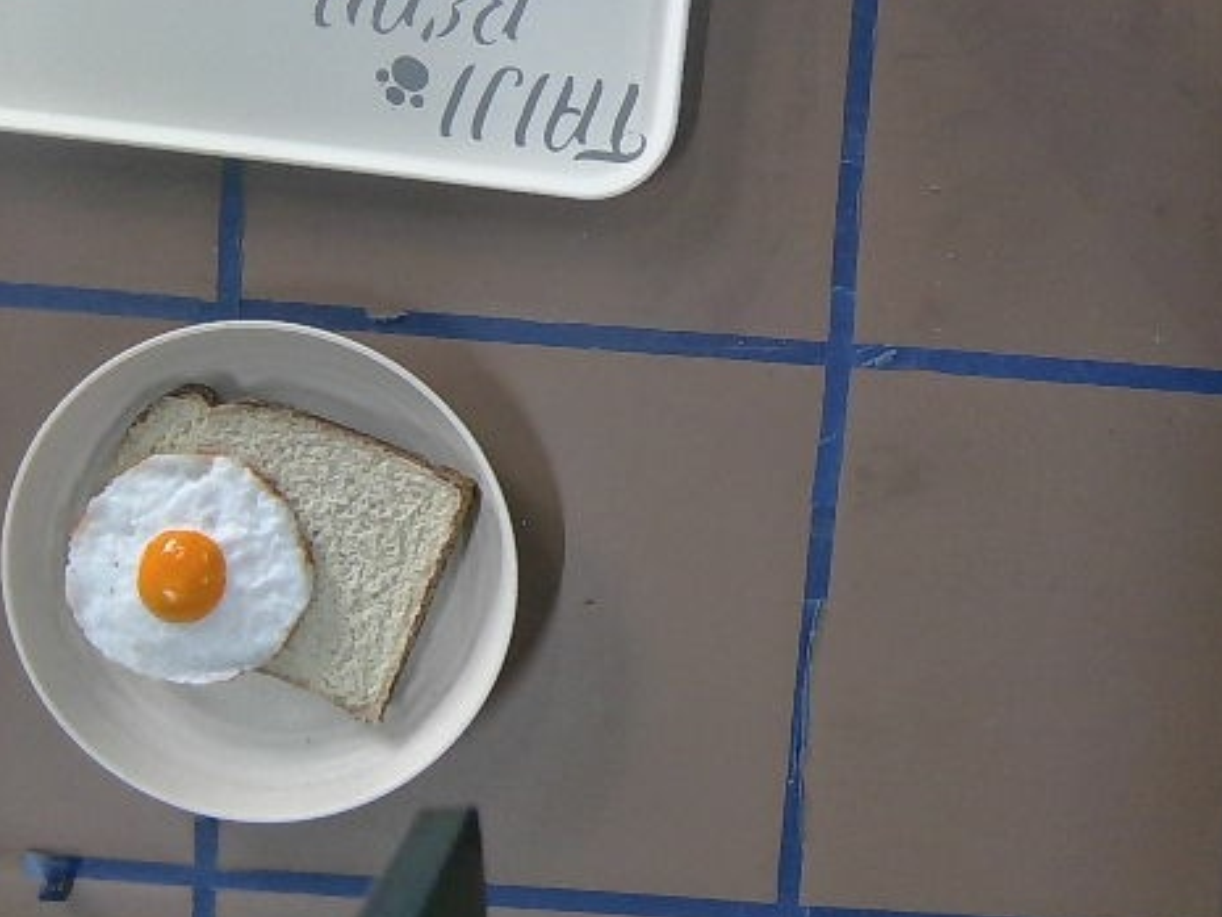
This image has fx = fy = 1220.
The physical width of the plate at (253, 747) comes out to twenty centimetres.
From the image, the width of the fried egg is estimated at ten centimetres.
